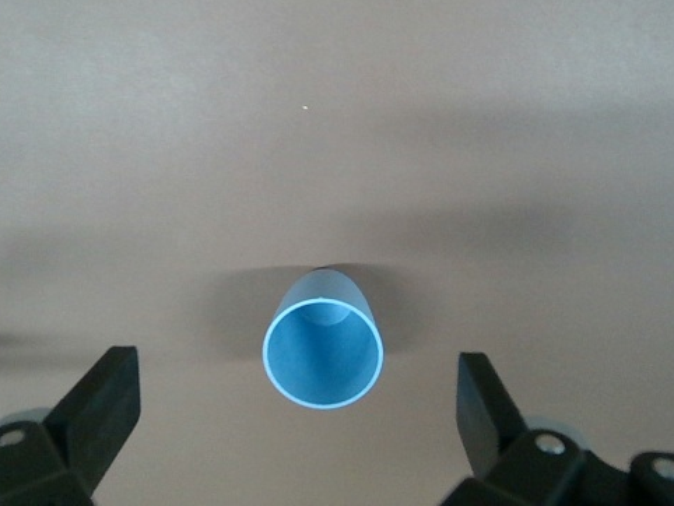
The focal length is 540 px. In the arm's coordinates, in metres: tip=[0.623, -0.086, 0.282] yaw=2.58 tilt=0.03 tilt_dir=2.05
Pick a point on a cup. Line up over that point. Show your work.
Cup: pixel (322, 358)
Going straight down, the gripper lands at: (311, 215)
Gap right in the image ≈ 0.006 m
Gap up in the image ≈ -0.106 m
Image right, in the arm's axes = (cos(yaw), sin(yaw)) = (cos(2.58), sin(2.58)) = (-0.846, 0.533)
Image up, in the arm's axes = (-sin(yaw), cos(yaw)) = (-0.533, -0.846)
Move = gap right * image right + gap up * image up = 0.006 * (-0.846, 0.533) + (-0.106) * (-0.533, -0.846) = (0.051, 0.093) m
Target = tip + move = (0.623, -0.086) + (0.051, 0.093) = (0.674, 0.007) m
Distance to move = sqrt(0.051^2 + 0.093^2) = 0.106 m
Lined up already (within 0.02 m)? 0.106 >= 0.02, so no
